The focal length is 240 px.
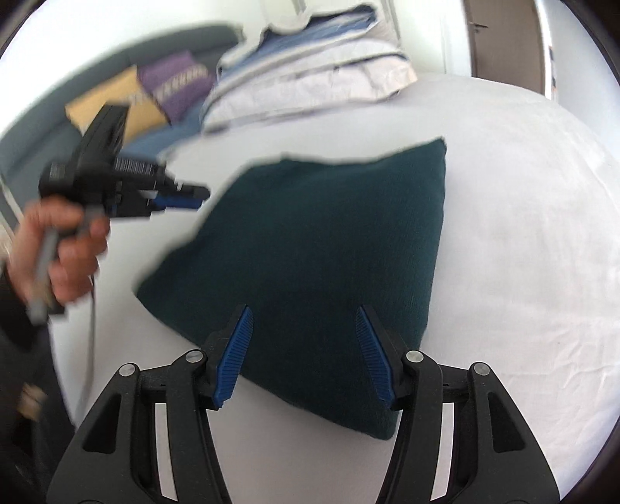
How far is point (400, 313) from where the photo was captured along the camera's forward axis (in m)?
0.166

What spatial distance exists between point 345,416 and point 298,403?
0.118ft

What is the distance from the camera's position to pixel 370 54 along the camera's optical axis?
1.617 ft

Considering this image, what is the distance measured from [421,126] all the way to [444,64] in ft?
8.118

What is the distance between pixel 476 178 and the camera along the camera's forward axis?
0.288m

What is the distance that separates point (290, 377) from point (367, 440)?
80mm

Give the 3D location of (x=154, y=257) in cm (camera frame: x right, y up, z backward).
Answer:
(-25.0, -1.1, -33.4)

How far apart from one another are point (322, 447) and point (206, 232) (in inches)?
11.14

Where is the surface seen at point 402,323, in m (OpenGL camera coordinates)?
(0.068, -0.052, -0.161)

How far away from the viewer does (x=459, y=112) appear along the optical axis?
1.540 feet

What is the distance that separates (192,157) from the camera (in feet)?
2.051

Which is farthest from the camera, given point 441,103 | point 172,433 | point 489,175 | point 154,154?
point 154,154

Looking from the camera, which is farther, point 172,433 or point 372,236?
point 372,236

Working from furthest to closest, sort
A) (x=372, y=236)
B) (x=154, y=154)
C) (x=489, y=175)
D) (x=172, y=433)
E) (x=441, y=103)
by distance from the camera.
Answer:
(x=154, y=154) > (x=441, y=103) > (x=489, y=175) > (x=372, y=236) > (x=172, y=433)

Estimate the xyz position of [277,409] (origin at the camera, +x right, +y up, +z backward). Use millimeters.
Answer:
(-25, -129, -164)

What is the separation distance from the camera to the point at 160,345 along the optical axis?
22.4 cm

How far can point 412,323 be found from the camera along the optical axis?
161 millimetres

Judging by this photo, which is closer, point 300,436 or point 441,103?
point 300,436

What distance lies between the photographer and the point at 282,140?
1.689ft

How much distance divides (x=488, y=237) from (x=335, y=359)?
0.714 feet

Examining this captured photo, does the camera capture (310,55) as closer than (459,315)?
No

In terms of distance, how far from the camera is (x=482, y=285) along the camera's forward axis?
0.617ft

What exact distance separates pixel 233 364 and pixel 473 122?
645mm
